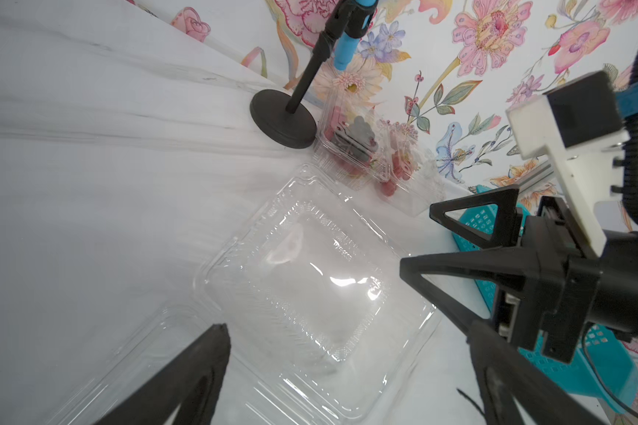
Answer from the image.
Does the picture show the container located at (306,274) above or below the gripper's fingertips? The container located at (306,274) appears above the gripper's fingertips in the picture.
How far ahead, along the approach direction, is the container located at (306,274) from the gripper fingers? In the pointing direction, the distance still to close between the jaws and the container located at (306,274) is 0.150 meters.
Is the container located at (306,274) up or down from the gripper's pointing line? In the gripper frame, pointing straight at the container located at (306,274) requires the gripper to move down.
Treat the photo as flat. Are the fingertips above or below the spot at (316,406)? The fingertips appear above the spot at (316,406) in the photo.
